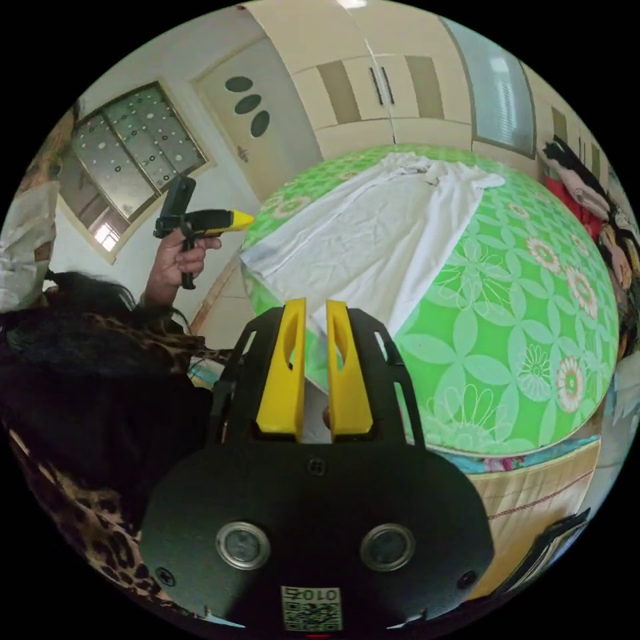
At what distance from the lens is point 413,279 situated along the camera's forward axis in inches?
9.43

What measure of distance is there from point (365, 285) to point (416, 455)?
0.24 meters

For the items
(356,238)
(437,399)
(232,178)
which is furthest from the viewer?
(232,178)

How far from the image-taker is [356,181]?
439 millimetres

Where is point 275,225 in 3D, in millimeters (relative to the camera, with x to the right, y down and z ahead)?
(-117, -267, 444)

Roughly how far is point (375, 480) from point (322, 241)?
0.37 meters

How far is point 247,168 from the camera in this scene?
5.418ft

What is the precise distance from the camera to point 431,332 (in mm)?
211

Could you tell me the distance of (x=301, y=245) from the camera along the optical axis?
0.35 meters

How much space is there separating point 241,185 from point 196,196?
0.64 m

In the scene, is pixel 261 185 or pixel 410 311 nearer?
pixel 410 311

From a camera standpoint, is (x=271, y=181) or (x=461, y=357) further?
(x=271, y=181)

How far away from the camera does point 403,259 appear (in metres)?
0.26

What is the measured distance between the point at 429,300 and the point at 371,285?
0.09 metres

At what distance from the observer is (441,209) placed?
0.954 ft

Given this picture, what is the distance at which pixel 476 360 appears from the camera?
0.18m

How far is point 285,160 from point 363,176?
6.122ft

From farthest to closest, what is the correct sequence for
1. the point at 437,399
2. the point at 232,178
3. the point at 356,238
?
the point at 232,178, the point at 356,238, the point at 437,399

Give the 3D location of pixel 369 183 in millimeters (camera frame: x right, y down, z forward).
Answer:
(135, -389, 407)

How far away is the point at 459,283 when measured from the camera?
0.23 metres

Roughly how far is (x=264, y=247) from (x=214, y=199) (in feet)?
6.52

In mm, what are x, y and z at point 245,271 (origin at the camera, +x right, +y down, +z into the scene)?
(-161, -119, 376)
